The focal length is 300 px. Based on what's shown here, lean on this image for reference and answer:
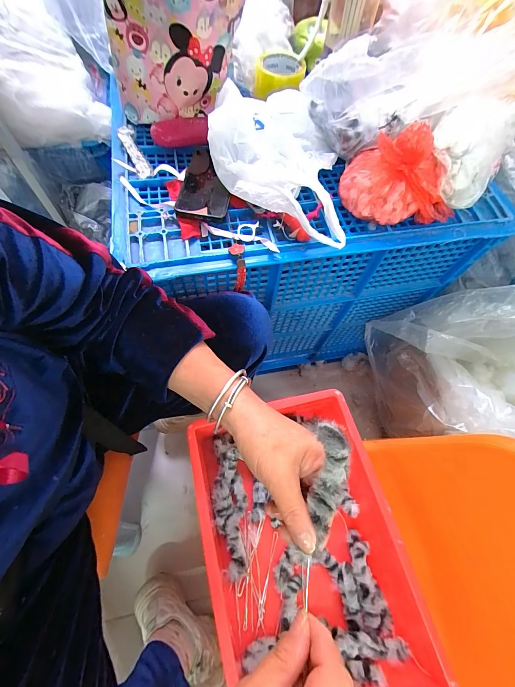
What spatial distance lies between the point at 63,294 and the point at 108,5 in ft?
1.549

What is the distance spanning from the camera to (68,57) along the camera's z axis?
25.94 inches

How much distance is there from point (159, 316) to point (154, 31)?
17.75 inches

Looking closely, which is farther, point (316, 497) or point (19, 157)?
point (19, 157)

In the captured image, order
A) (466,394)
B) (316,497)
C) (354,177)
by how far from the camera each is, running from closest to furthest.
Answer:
1. (316,497)
2. (354,177)
3. (466,394)

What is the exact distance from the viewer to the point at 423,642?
0.397 metres

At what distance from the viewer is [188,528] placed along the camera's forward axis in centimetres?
73.2

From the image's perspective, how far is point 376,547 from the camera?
0.454 m

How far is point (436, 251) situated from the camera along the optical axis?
0.519 m

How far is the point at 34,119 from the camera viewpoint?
2.080 feet

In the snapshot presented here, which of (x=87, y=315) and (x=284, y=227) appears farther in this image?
(x=284, y=227)

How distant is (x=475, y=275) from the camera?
640 millimetres

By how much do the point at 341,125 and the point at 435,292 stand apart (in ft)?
1.255

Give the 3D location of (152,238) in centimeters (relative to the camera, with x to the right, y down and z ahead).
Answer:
(-15.7, -15.8, 43.0)

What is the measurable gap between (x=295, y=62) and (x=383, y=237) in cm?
43.6

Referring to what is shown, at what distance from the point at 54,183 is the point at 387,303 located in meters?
0.926

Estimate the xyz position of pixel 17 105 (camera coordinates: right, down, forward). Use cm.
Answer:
(-52.0, -51.8, 59.9)

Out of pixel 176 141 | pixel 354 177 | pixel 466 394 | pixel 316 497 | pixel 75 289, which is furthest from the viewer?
pixel 466 394

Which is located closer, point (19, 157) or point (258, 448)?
point (258, 448)

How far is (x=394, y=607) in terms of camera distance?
0.426 m

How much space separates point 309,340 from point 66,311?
59.6 centimetres

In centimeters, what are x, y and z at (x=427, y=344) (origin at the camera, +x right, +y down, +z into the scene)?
(32.4, 0.0, 58.3)

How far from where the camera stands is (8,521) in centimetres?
26.0
